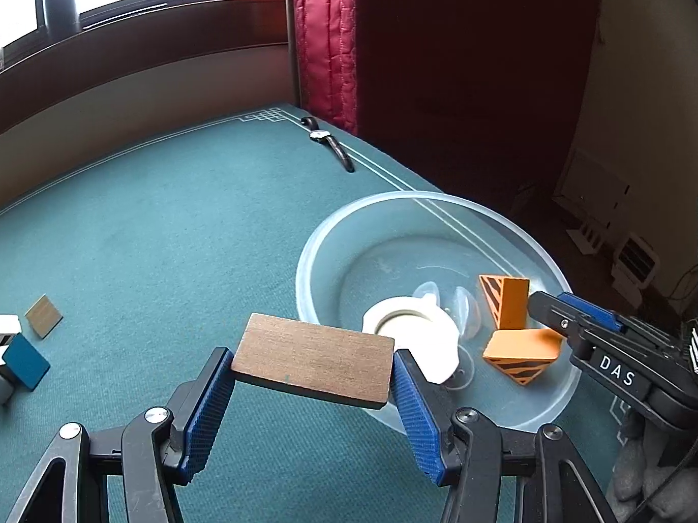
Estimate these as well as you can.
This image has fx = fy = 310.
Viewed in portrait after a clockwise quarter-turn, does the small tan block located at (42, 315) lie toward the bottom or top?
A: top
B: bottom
A
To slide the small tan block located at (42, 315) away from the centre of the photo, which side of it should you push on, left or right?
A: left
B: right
B
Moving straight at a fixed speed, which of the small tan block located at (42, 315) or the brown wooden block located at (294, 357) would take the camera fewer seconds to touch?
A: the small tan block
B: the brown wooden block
B
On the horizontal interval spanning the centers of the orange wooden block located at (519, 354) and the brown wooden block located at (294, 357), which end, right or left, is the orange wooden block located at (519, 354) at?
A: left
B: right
B
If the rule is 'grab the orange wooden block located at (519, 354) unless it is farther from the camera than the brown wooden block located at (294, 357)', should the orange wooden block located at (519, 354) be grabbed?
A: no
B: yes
A
